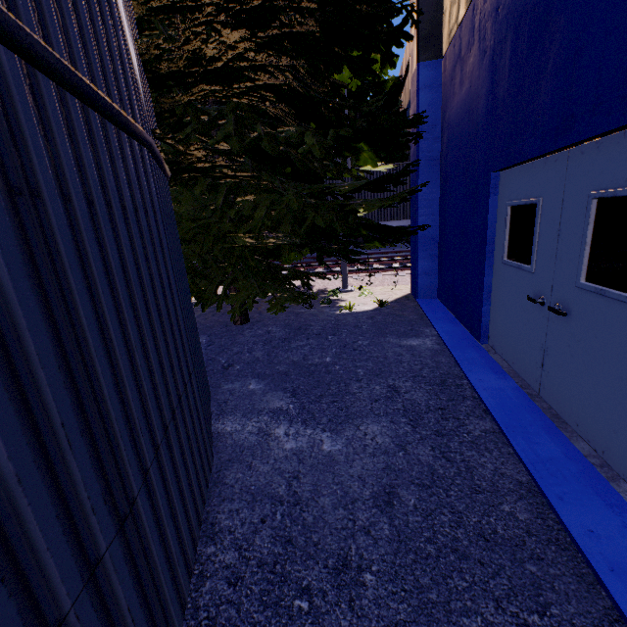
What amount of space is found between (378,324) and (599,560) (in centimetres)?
472

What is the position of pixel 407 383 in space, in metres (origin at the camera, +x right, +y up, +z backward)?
(1.22, -0.91, -4.08)

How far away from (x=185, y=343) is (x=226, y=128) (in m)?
3.95

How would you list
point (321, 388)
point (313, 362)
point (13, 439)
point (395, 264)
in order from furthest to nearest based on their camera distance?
point (395, 264) → point (313, 362) → point (321, 388) → point (13, 439)

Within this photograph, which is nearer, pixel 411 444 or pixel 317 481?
pixel 317 481

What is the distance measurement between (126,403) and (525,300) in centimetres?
408

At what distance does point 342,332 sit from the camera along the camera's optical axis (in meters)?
6.14

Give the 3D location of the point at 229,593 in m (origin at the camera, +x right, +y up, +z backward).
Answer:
(-0.51, -1.70, -1.91)

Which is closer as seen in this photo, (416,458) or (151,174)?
(151,174)

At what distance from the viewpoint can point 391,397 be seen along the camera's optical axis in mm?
3805

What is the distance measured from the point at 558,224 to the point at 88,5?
385cm

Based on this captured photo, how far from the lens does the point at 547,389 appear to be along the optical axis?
332 centimetres

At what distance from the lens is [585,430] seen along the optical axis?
2756 mm

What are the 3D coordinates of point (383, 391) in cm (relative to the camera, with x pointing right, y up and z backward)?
(88, -98, -395)

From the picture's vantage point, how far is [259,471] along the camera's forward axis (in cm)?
283

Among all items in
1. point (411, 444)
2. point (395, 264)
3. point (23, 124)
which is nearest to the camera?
point (23, 124)

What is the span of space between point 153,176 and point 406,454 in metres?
3.13

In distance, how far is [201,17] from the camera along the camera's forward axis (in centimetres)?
280

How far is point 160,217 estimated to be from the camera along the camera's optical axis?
7.77 feet

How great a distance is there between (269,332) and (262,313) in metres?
1.56

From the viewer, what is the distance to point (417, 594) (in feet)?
5.95

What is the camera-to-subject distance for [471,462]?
8.90 ft

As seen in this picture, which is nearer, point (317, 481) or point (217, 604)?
point (217, 604)
